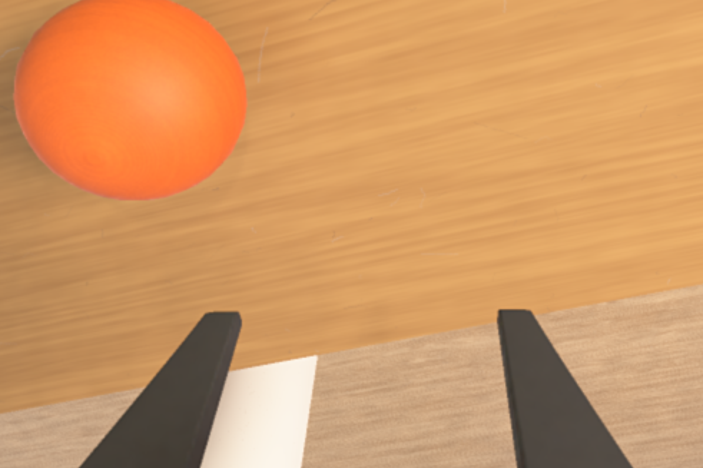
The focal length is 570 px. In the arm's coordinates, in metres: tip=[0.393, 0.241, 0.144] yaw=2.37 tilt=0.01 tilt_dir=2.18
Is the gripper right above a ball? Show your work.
Ball: pixel (129, 96)
Spot straight below the gripper: (385, 84)
Gap right in the image: about -0.058 m
Gap up in the image: about 0.026 m, ignoring height (the point only appears below the landing spot because of the viewpoint)
Image right, in the arm's axes = (cos(yaw), sin(yaw)) = (cos(2.37), sin(2.37)) = (-0.717, 0.697)
Image up, in the arm's axes = (-sin(yaw), cos(yaw)) = (-0.697, -0.717)
Move = gap right * image right + gap up * image up = -0.058 * (-0.717, 0.697) + 0.026 * (-0.697, -0.717) = (0.023, -0.059) m
New position = tip + move = (0.393, 0.241) + (0.023, -0.059) = (0.416, 0.182) m
Distance to move = sqrt(0.023^2 + (-0.059)^2) = 0.063 m
Lined up (within 0.02 m)? 0.063 >= 0.02, so no
